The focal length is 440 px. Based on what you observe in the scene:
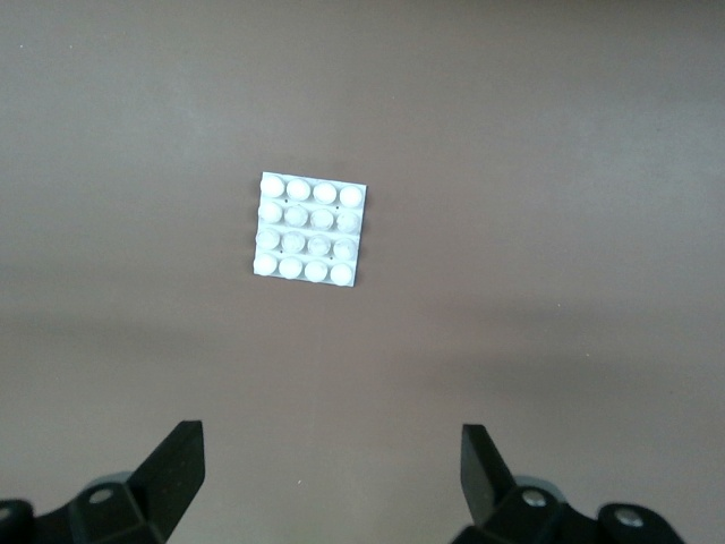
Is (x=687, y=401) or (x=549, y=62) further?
(x=687, y=401)

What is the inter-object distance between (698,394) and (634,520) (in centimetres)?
63.1

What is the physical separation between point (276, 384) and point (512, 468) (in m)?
0.344

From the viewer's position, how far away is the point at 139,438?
1.989 feet

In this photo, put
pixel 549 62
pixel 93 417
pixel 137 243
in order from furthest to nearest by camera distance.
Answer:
pixel 93 417
pixel 137 243
pixel 549 62

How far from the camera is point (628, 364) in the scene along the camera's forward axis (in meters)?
0.574

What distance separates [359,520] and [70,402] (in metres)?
0.435

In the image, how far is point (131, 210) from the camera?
0.552 m

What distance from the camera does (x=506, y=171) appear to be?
1.757 feet

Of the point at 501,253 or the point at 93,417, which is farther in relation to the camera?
the point at 93,417

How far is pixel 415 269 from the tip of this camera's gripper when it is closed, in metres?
0.407

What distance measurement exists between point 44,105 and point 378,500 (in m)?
0.674

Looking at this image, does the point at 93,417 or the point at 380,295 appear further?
the point at 93,417

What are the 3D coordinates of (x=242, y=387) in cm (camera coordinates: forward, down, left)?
(59.1, 15.3, 16.5)

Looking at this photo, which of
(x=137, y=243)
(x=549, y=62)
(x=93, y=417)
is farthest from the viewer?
(x=93, y=417)

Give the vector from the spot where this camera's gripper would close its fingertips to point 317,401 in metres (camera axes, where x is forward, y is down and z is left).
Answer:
(0.428, 0.113, 0.054)

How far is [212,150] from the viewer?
538 mm

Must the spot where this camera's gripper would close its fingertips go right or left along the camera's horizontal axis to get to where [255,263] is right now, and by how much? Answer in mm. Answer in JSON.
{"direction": "left", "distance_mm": 129}

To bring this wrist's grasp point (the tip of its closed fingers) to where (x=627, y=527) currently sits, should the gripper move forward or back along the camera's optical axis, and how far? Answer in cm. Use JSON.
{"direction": "back", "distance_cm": 7.0}

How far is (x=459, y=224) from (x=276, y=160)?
240 millimetres

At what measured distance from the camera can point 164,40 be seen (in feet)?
1.695

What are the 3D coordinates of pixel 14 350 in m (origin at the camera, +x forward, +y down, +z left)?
(0.587, 0.104, 0.475)

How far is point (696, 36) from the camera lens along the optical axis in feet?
1.657

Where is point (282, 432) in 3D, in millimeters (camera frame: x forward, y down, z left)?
(601, 218, 114)

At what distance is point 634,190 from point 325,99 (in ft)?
1.297

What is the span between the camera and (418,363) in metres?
0.580

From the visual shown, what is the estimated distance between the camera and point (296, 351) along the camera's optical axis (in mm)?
581
